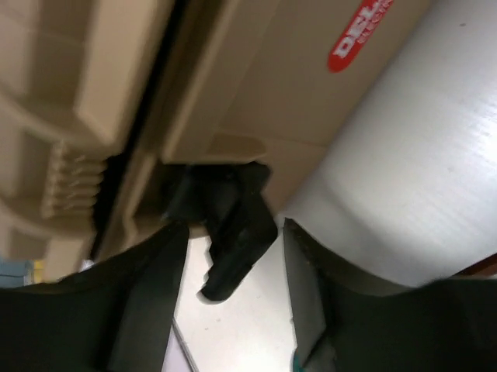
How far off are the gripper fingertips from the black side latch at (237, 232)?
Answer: 5 millimeters
